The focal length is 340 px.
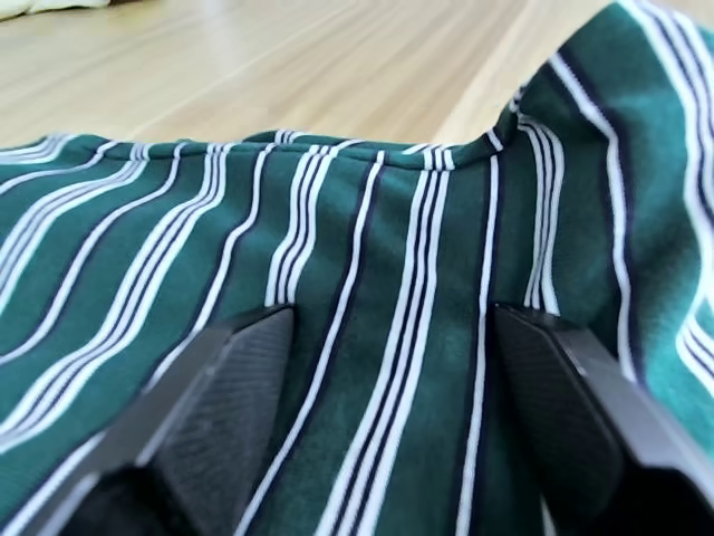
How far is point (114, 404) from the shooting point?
0.087 m

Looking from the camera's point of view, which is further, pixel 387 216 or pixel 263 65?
pixel 263 65

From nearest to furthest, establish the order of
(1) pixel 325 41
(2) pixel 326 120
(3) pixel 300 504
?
(3) pixel 300 504, (2) pixel 326 120, (1) pixel 325 41

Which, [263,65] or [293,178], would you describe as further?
[263,65]

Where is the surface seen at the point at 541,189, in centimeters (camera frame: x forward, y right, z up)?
(10.4, 5.5, 3.0)

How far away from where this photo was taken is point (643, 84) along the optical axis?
0.085 meters

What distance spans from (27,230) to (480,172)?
6.14 inches

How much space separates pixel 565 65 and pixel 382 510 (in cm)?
12.6

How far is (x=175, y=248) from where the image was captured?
0.112 meters

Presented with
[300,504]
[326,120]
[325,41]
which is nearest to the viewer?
[300,504]

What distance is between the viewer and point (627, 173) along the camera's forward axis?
8.3 cm

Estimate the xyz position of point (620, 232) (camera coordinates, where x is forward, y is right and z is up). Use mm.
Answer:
(81, 62, 13)

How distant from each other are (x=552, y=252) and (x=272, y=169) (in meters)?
0.101

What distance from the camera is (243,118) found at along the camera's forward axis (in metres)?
0.191

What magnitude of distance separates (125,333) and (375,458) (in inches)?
2.99

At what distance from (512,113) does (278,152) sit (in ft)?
0.286

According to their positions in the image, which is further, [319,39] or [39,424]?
[319,39]

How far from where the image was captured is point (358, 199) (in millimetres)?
122

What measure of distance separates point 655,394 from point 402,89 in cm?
20.6

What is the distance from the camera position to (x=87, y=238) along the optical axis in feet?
0.364

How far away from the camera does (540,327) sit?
0.071m

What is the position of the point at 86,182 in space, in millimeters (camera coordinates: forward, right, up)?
(133, -108, 41)

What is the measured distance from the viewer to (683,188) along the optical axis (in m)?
0.077
